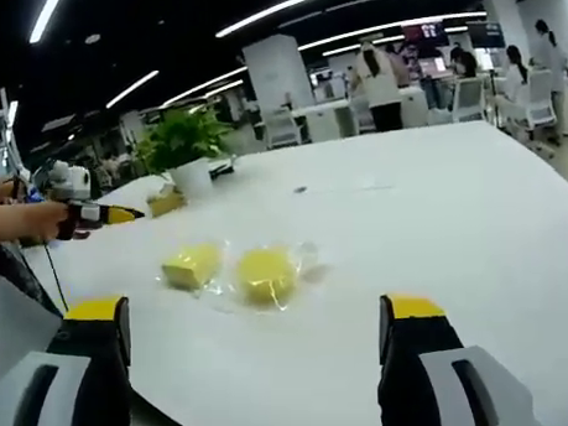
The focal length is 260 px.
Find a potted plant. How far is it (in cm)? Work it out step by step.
Location: (183, 146)
Opposite edges: (170, 173), (212, 112)
Span in the image = √((212 − 170)² + (173 − 112)²) = 74 px
Real span ≈ 27.5 cm
Distance = focal length × real span / span in the image = 260 × 27.5 / 74 = 96.6 cm
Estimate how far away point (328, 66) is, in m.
5.504
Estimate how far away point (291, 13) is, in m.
4.326
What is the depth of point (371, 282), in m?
0.297
